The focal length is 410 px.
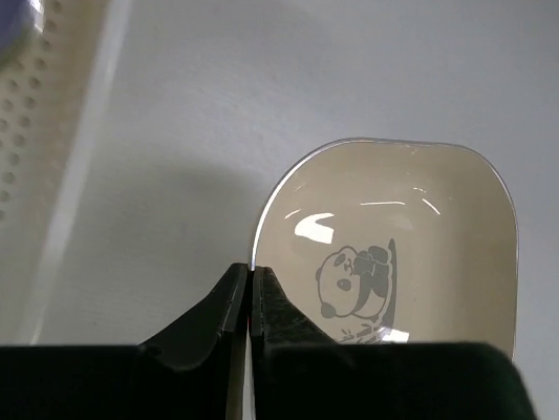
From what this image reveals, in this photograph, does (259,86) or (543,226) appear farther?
(543,226)

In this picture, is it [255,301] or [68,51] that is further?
[68,51]

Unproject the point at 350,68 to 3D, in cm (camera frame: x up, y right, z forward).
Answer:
(11.3, 5.7, 33.6)

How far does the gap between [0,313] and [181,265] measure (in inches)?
4.69

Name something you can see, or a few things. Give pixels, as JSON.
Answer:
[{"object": "cream plate", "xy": [401, 244]}]

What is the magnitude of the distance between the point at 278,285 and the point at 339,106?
0.246 metres

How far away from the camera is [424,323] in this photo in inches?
9.08

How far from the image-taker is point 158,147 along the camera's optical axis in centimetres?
28.3

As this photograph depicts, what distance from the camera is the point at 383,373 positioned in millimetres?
31

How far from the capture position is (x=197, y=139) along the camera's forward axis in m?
0.293

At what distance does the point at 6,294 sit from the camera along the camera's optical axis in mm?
251

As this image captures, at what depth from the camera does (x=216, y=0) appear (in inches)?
11.27

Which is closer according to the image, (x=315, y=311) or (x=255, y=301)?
(x=255, y=301)

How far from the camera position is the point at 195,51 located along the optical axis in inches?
11.21

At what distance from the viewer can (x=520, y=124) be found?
1.398 feet

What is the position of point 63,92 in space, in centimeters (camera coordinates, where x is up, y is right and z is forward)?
(7.2, -13.4, 25.1)

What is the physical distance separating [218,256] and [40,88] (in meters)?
0.161

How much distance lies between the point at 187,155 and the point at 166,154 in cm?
1.5
